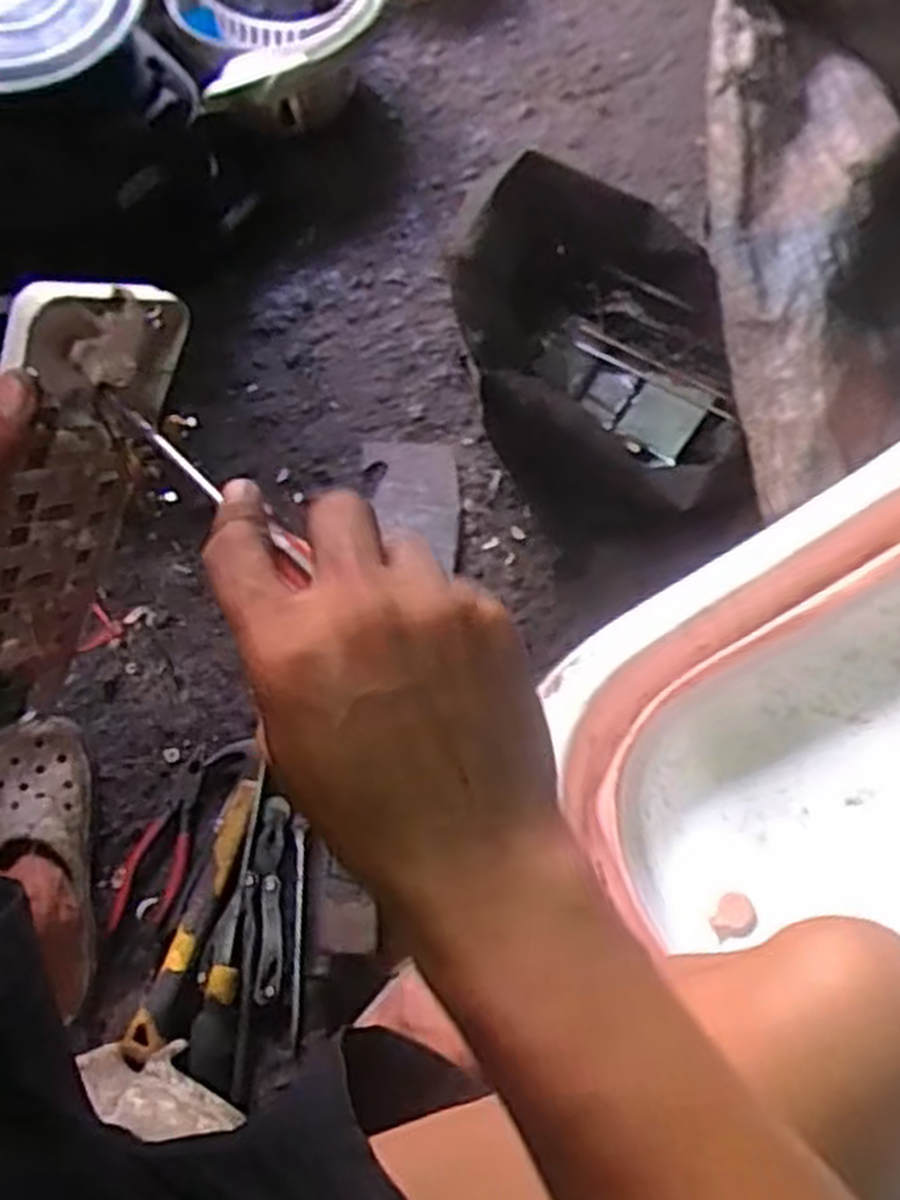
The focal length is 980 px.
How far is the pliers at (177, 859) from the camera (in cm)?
87.5
